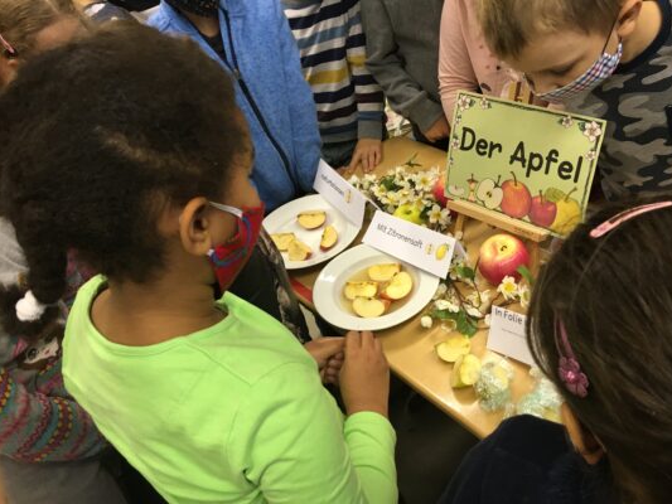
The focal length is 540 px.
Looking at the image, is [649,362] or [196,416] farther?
[196,416]

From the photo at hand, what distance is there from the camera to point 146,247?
2.16 feet

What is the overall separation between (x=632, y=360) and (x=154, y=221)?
0.53m

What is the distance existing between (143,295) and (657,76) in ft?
3.35

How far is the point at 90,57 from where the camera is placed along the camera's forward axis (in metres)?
0.61

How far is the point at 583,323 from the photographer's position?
0.54 m

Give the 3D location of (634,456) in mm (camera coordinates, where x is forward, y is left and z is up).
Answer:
(548, -304, -208)

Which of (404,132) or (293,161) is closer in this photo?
(293,161)

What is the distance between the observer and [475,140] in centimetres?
121

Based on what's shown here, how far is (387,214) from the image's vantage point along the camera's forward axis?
1328 millimetres

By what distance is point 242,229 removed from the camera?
30.3 inches

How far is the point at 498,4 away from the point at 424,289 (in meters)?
0.59

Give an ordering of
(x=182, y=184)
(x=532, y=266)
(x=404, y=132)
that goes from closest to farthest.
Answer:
(x=182, y=184) < (x=532, y=266) < (x=404, y=132)

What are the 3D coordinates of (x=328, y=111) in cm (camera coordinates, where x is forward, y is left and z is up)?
(191, 3, 50)

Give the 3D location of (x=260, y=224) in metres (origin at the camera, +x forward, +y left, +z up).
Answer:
(0.83, 0.12, 0.04)

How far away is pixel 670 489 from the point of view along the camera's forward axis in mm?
542

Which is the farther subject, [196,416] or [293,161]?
[293,161]

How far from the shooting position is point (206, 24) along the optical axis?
56.6 inches

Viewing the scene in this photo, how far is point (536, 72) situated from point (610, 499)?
0.73 m

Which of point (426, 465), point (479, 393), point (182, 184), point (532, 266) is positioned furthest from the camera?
point (426, 465)

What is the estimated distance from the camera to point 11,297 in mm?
968

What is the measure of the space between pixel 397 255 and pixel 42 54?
844 mm

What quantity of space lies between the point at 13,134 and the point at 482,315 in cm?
88
